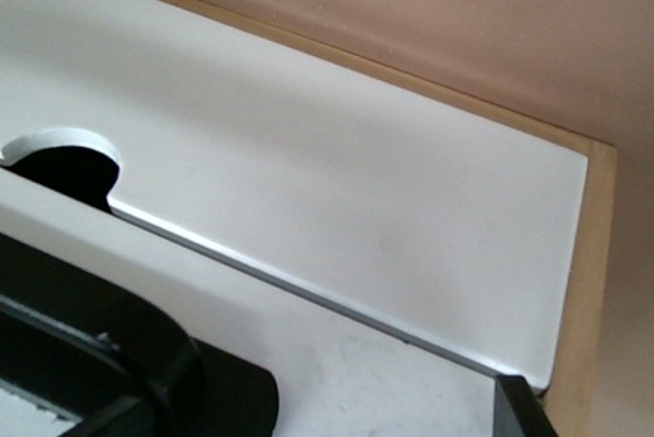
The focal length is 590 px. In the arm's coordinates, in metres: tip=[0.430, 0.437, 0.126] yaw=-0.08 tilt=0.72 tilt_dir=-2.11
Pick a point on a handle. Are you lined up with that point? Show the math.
Handle: pixel (29, 306)
Where the gripper would land if lowered straight down: (442, 126)
Gap right in the image ≈ -0.061 m
Gap up in the image ≈ 0.044 m (measured parallel to the ground, though from here the point appears below the landing spot)
Image right, in the arm's axes = (cos(yaw), sin(yaw)) = (cos(-0.08), sin(-0.08)) = (0.997, -0.080)
Image up, in the arm's axes = (-sin(yaw), cos(yaw)) = (0.080, 0.997)
Move = gap right × image right + gap up × image up = -0.061 × (0.997, -0.080) + 0.044 × (0.080, 0.997) = (-0.057, 0.049) m
Goal = tip + move = (0.430, 0.437) + (-0.057, 0.049) = (0.373, 0.486) m
Length of the move = √((-0.057)² + 0.049²) = 0.075 m
Lined up (within 0.02 m)? 0.075 ≥ 0.02, so no
